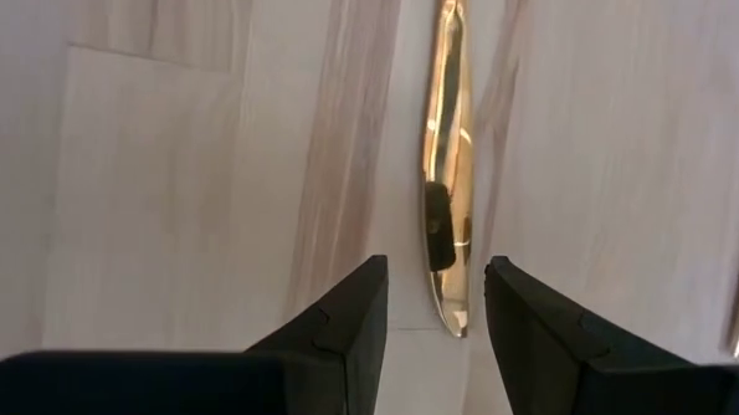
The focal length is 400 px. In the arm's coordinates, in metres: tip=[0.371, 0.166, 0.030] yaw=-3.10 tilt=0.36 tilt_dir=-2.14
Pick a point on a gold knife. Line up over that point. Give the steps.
Gold knife: pixel (448, 122)
Going straight down, the gripper lands at: (407, 246)
Offset right in the picture ≈ 0.015 m
Offset up in the picture ≈ 0.043 m
Picture right, in the arm's axes = (cos(yaw), sin(yaw)) = (cos(-3.10), sin(-3.10)) = (-0.999, -0.042)
Picture up, in the arm's axes = (-sin(yaw), cos(yaw)) = (0.042, -0.999)
Move = offset right × picture right + offset up × picture up = 0.015 × (-0.999, -0.042) + 0.043 × (0.042, -0.999) = (-0.013, -0.044) m
Target = tip + move = (0.371, 0.166) + (-0.013, -0.044) = (0.358, 0.122) m
Distance to move = √((-0.013)² + (-0.044)²) = 0.046 m
Lined up to begin with (within 0.02 m)? 0.046 ≥ 0.02, so no
